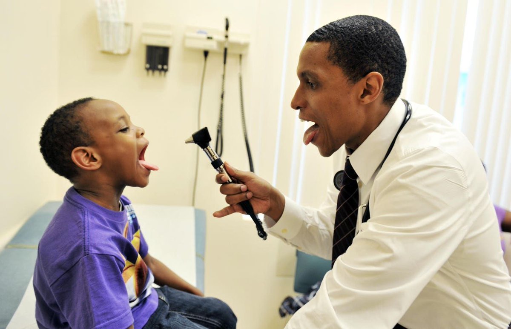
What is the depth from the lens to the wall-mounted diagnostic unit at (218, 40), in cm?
218.0
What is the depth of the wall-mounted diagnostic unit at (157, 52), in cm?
218.2
